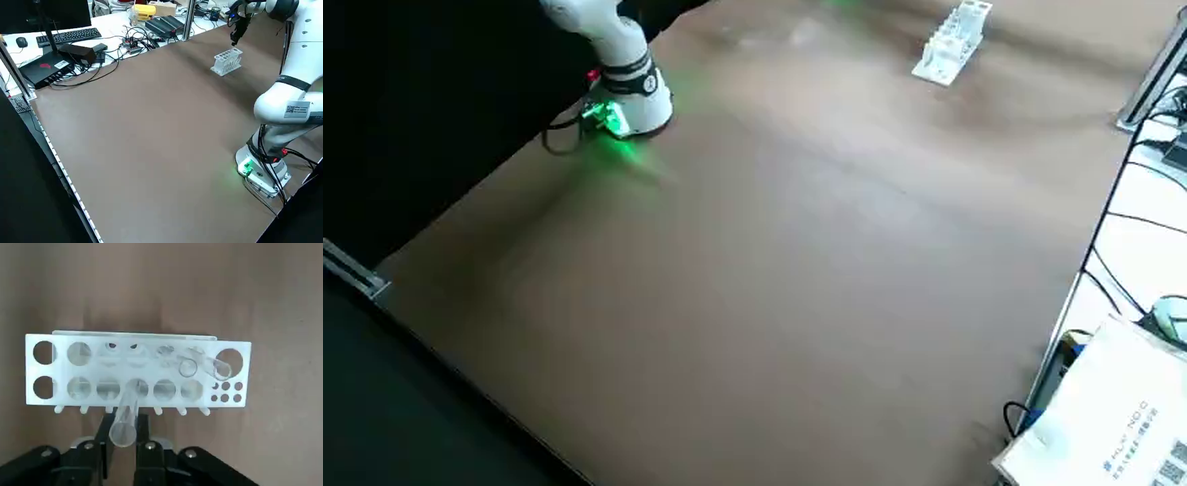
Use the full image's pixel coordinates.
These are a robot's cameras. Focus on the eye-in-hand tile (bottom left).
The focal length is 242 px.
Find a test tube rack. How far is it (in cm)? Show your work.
Pixel: (57, 371)
Edge pixels: (25, 369), (248, 374)
Size in the image = √((248 - 25)² + (374 - 369)²) = 223 px
Actual size ≈ 21.8 cm
Distance = focal length · actual size / size in the image = 242 · 21.8 / 223 = 23.7 cm
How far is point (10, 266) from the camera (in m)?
0.30
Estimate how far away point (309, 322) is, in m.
0.34
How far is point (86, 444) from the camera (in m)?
0.12
